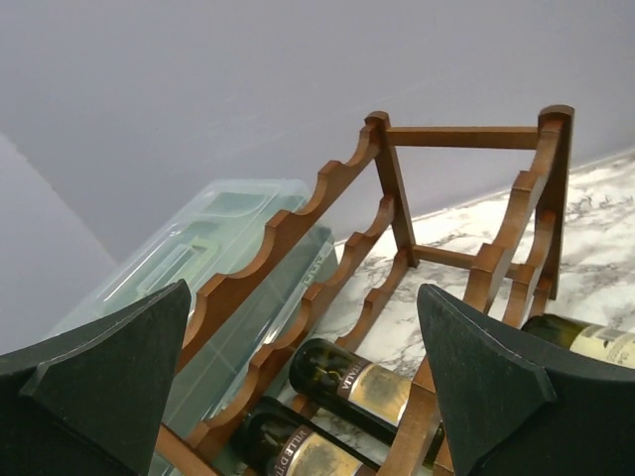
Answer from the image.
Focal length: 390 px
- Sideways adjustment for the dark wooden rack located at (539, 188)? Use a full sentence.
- Seen from the wrist camera, the dark wooden rack is offset from the fingertips by 7.9 inches right.
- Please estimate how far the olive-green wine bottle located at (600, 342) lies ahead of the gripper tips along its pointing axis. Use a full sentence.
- The approach-axis offset between the TCP and the olive-green wine bottle located at (600, 342) is 2.1 inches.
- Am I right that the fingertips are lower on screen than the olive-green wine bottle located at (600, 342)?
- No.
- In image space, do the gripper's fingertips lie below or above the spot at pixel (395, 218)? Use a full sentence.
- The gripper's fingertips appear below the spot at pixel (395, 218) in the camera image.
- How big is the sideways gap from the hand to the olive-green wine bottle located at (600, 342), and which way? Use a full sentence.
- The lateral shift required before the jaws line up with the olive-green wine bottle located at (600, 342) is 9.0 inches right.
